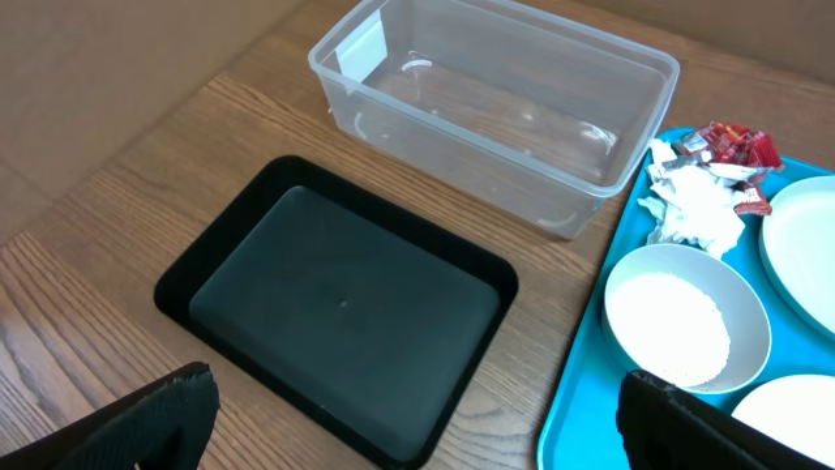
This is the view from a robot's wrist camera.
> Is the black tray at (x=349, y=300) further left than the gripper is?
yes
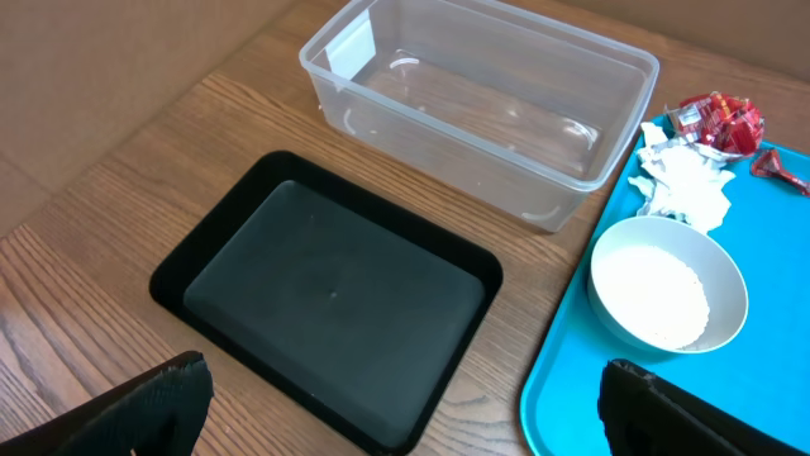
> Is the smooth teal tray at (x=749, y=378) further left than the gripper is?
no
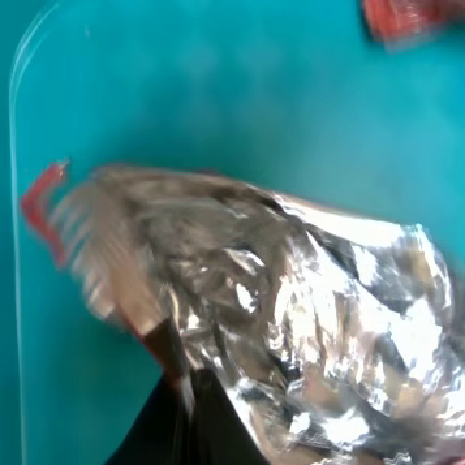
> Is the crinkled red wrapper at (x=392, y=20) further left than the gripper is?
no
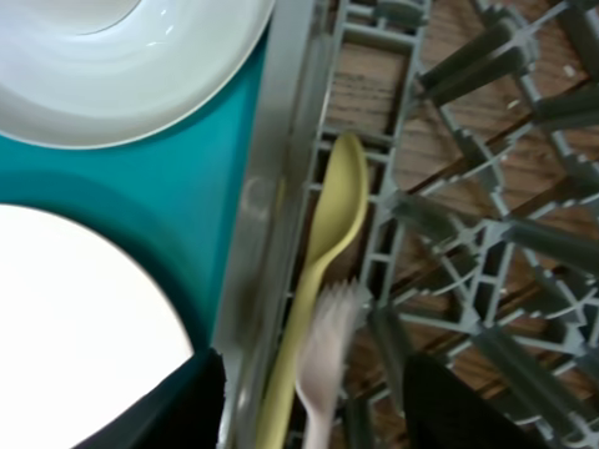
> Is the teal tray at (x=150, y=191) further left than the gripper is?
yes
